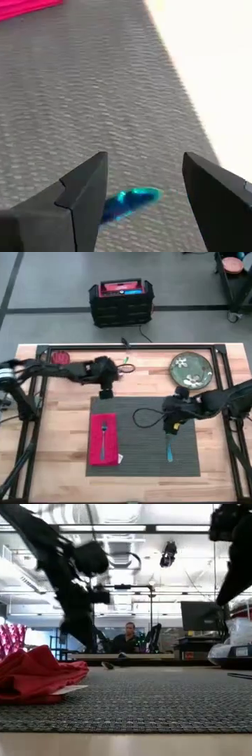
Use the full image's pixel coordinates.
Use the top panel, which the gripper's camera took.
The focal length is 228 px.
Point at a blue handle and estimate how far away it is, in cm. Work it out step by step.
Location: (131, 200)
Opposite edges: (122, 191), (132, 211)
Apparent span = sqrt((132 - 122)^2 + (211 - 191)^2) = 22 px
Physical span ≈ 2.1 cm
Distance from the camera = focal length * physical span / apparent span = 228 * 2.1 / 22 = 21.8 cm
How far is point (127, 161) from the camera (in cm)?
22.3
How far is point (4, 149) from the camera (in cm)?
21.2
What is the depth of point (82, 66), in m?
0.244
